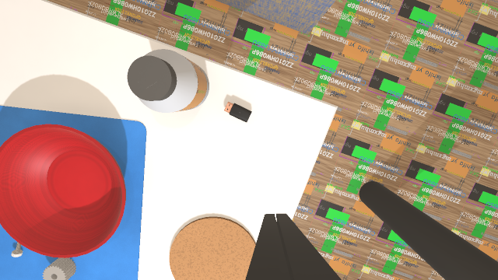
Q: What is the coaster at column 212, row 250's position relative to the fingertips, in the tool frame? I need it in millimeters. Reply in plain English.
A: 52 mm left, 117 mm down and 168 mm forward to reach the coaster at column 212, row 250.
Q: How should I move — left/right, up/down — so the gripper aims at the bolt at column 17, row 251? I need it in millimeters. Tell me briefly.
A: Move 268 mm left and 118 mm down.
Q: Where does the bowl at column 59, row 190 sit laterally compared with the fingertips? I need it in millimeters. Tell me briefly.
A: 216 mm left, more or less.
Q: Move the jaws to point at the bottle at column 168, row 82: how far each way? I need it in millimeters. Tell me briefly.
A: 66 mm left and 63 mm up, roughly.
Q: I need to center on the plug at column 237, row 111. Shift left or right? Tell me briefly.
A: Left.
Q: Please tell me how far I should go up or down in the gripper's frame to center on the plug at column 237, row 111. I need it in millimeters. Tell me briefly.
A: Roughly 37 mm up.
